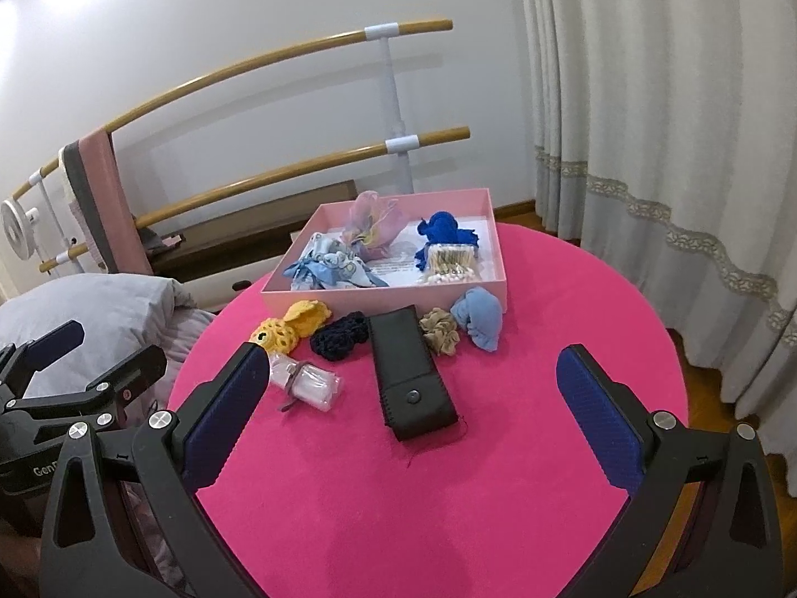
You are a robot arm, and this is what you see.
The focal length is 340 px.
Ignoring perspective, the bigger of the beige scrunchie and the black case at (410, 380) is the black case.
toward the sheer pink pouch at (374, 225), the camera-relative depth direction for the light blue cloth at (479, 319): farther
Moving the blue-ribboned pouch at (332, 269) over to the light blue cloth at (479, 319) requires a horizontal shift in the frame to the right.
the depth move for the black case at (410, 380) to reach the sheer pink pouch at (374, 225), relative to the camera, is farther
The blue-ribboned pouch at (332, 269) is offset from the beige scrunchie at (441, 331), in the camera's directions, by 121 millimetres left, 58 millimetres up and 56 millimetres forward.
